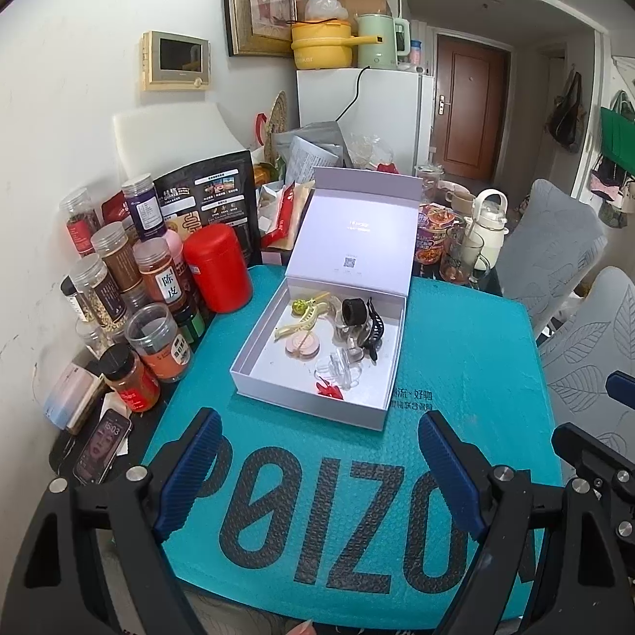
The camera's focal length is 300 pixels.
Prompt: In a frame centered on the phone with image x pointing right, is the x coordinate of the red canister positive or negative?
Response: Positive.

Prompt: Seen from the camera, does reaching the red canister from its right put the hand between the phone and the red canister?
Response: No.

